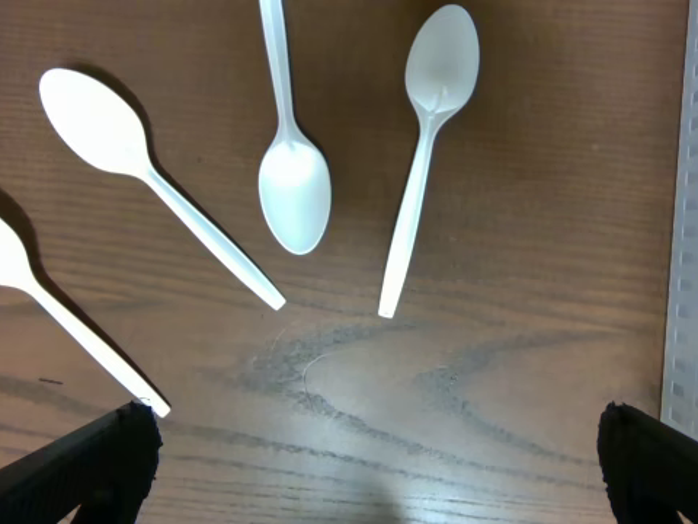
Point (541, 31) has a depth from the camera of 0.242 metres.
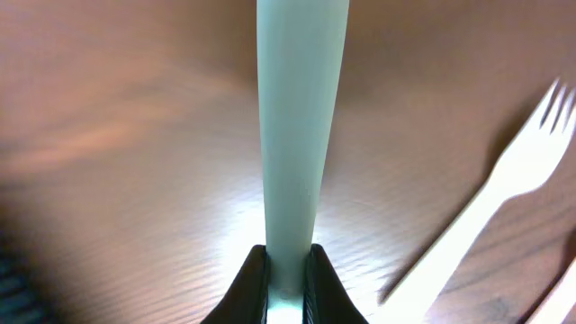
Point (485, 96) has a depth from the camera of 0.151 metres.
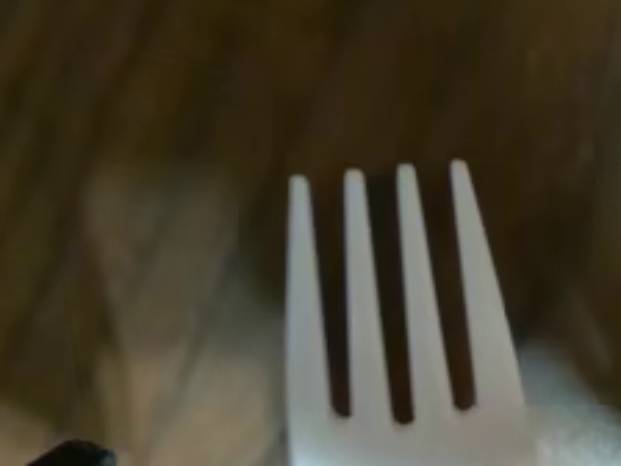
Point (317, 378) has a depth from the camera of 0.093 metres.
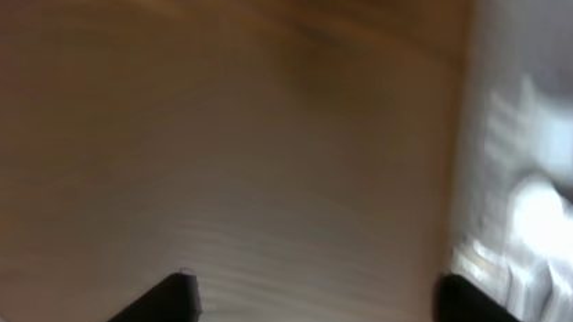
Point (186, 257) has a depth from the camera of 0.296 metres.
